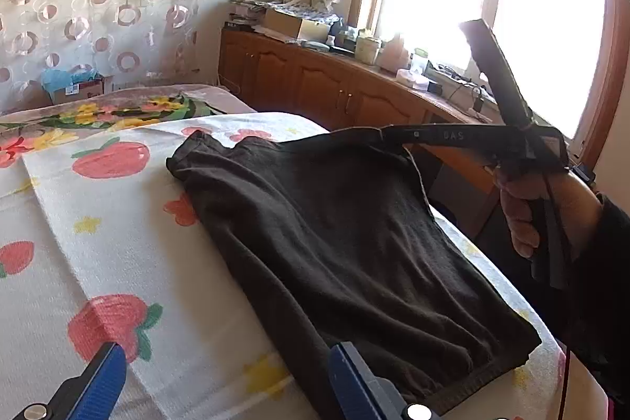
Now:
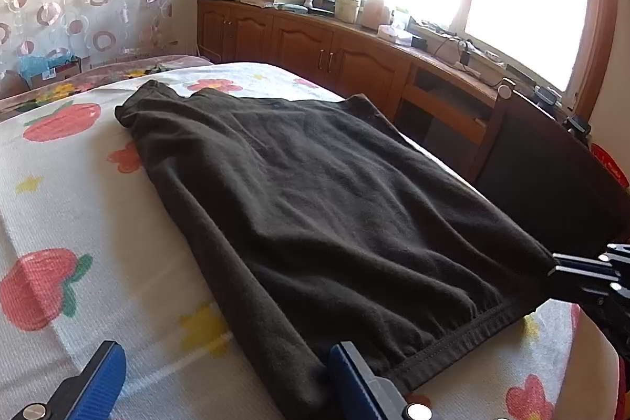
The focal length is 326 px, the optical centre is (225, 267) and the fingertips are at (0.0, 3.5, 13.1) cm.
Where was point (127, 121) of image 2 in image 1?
[181, 174]
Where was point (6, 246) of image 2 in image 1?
[72, 286]
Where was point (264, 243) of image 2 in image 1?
[311, 302]
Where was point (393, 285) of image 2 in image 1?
[412, 345]
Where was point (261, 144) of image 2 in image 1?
[303, 209]
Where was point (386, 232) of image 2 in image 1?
[407, 299]
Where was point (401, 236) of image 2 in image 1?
[419, 303]
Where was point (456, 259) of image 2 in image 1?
[458, 320]
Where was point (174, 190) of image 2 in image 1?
[233, 247]
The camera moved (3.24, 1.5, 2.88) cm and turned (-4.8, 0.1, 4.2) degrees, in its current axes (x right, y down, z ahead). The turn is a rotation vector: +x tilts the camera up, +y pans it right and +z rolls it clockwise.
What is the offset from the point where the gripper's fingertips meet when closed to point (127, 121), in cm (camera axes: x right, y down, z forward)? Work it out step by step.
In image 1: (181, 174)
Lens distortion: too large to triangulate
Estimated depth ≈ 23.0 cm
Right of the camera ≈ -7.7 cm
Down from the camera ≈ -11.5 cm
Offset = (right, down, depth) - fingertips = (-7.7, -11.5, 23.0) - (0.0, 3.5, 13.1) = (-7.7, -15.0, 9.9) cm
Between the fingers? no
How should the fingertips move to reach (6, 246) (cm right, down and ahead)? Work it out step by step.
In image 1: (72, 286)
Lens distortion: too large to triangulate
Estimated depth ≈ 15.8 cm
Right of the camera ≈ -12.8 cm
Down from the camera ≈ -1.2 cm
Offset = (right, down, depth) - fingertips = (-12.8, -1.2, 15.8) - (0.0, 3.5, 13.1) = (-12.8, -4.7, 2.7) cm
Between the fingers? no
